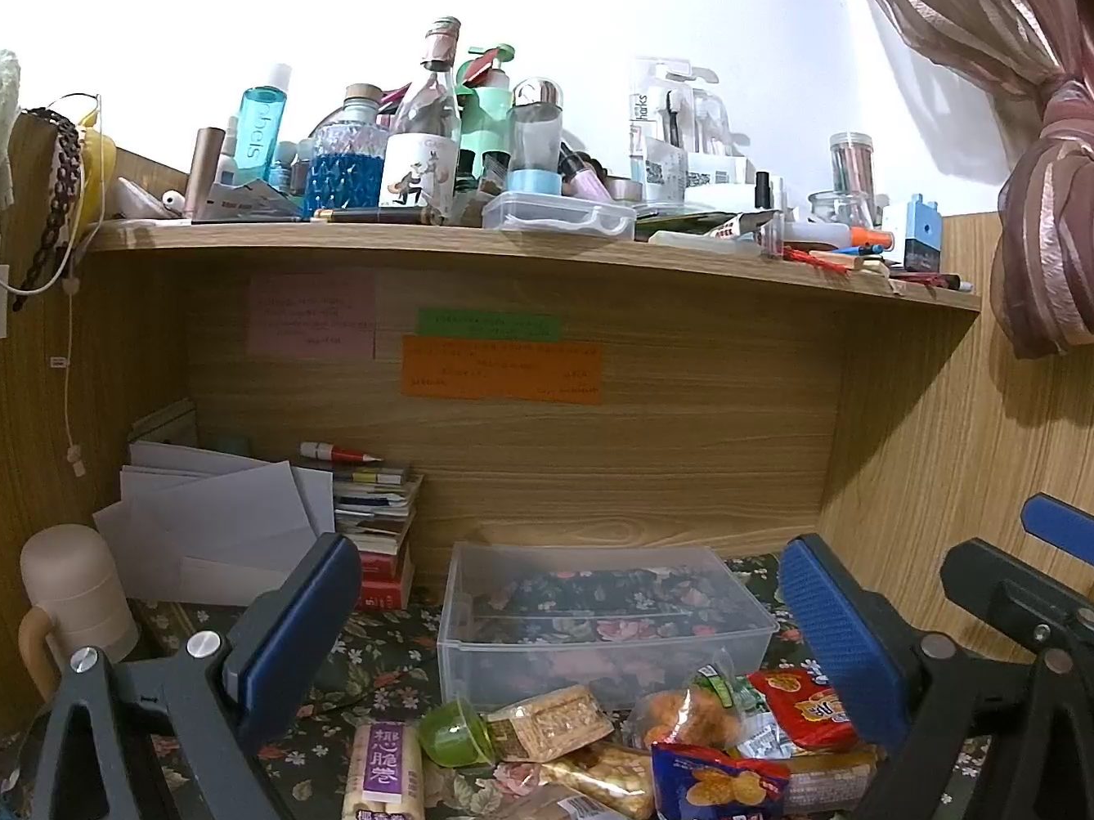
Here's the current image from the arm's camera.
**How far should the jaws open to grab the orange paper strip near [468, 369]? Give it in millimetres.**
Roughly 58 millimetres

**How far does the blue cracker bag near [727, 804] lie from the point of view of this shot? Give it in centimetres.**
Roughly 18.4 centimetres

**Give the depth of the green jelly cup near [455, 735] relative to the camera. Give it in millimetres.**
Roughly 266 millimetres

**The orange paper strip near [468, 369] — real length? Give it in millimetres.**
Roughly 207 millimetres

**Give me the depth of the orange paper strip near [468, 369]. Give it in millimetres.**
Roughly 508 millimetres

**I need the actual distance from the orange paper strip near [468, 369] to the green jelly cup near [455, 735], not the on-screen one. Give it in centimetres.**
Roughly 34.7 centimetres

